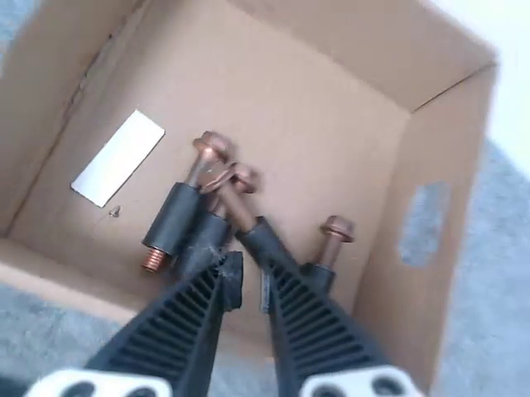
Depth to the cardboard box at (x=431, y=116), please. In centimeters, please. 24.0cm
how long the white label at (x=118, y=158) in real life
In centimeters, please. 5.1cm
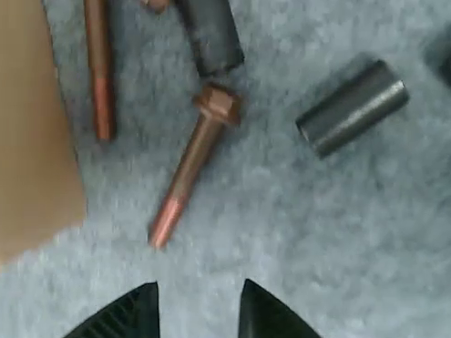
Depth to the loose sleeve at (x=353, y=105), please. In centimeters, please. 13.8cm
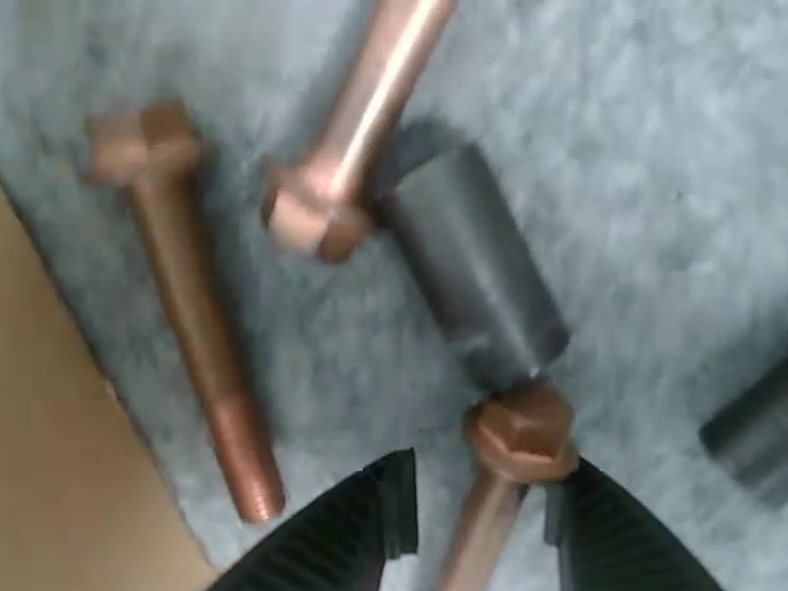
Depth to the dark sleeve at (x=473, y=270), please. In centimeters, please. 9.6cm
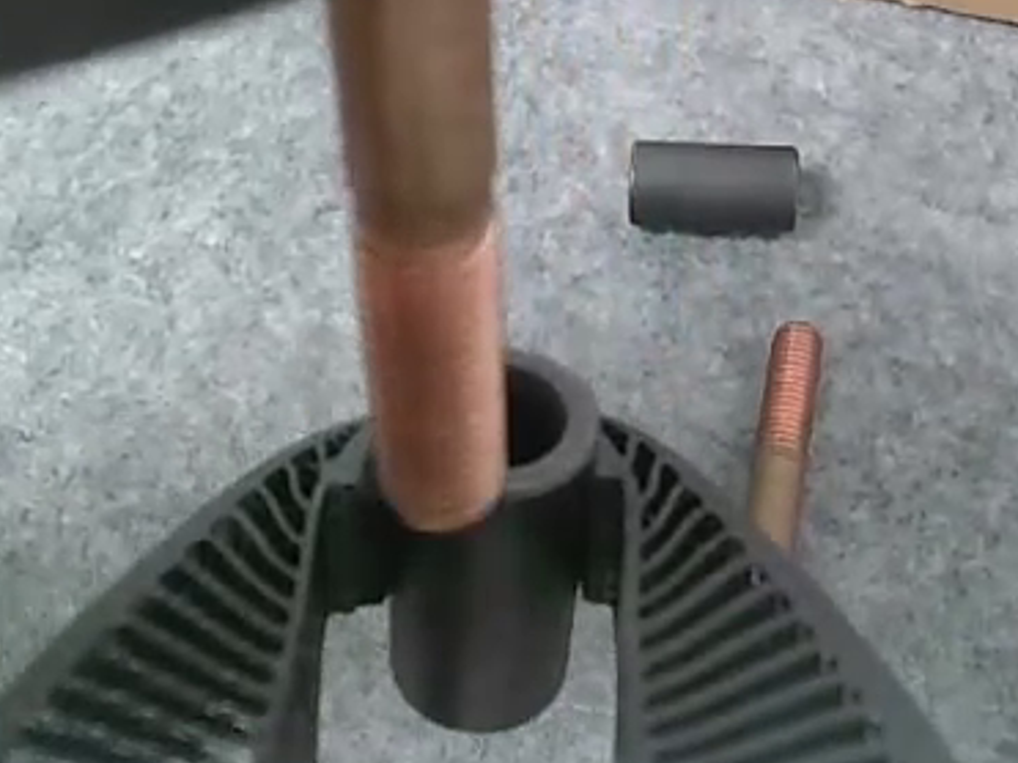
Depth to the black sleeve at (x=476, y=632), please. In centimeters, please. 12.1cm
